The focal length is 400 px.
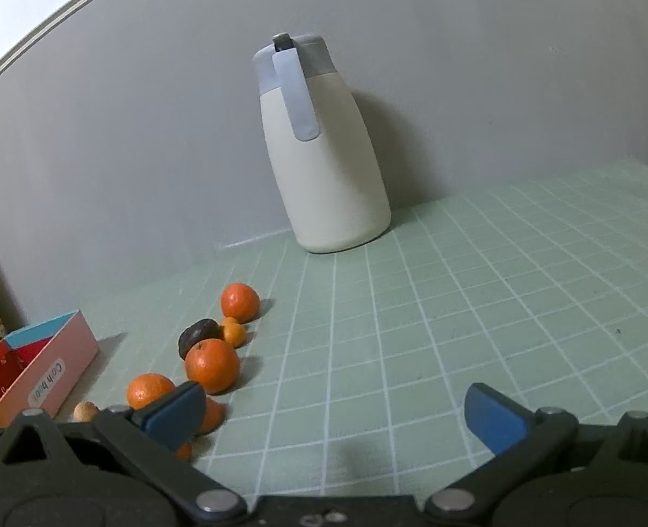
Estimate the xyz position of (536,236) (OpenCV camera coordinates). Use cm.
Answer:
(21.8, -3.0, 37.0)

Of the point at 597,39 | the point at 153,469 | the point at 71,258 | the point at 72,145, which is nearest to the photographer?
the point at 153,469

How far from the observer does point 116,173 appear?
625mm

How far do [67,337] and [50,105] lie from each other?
0.486m

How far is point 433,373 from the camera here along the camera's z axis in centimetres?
24.0

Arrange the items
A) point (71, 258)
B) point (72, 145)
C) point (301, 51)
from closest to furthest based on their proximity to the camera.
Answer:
point (301, 51), point (72, 145), point (71, 258)

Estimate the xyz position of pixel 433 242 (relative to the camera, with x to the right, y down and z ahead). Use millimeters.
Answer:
(123, -25, 438)

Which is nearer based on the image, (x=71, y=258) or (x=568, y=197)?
(x=568, y=197)

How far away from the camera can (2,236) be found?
69.2 cm

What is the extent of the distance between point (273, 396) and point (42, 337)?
0.379 metres

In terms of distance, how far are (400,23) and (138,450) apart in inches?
23.89

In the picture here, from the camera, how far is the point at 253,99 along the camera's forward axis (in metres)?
0.567

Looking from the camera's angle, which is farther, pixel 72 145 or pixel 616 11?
pixel 72 145

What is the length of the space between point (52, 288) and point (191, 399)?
81.6 centimetres

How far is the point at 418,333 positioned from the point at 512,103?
1.450 feet

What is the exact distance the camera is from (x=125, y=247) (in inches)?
26.43

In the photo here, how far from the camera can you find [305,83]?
0.391m

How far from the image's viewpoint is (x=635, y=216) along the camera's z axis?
33.4 centimetres

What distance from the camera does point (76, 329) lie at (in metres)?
0.410

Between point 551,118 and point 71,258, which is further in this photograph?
point 71,258

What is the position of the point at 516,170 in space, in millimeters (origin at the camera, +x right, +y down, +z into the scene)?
(299, -150, 565)

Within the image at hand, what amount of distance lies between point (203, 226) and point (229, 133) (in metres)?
0.160

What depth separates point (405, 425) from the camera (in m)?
0.206
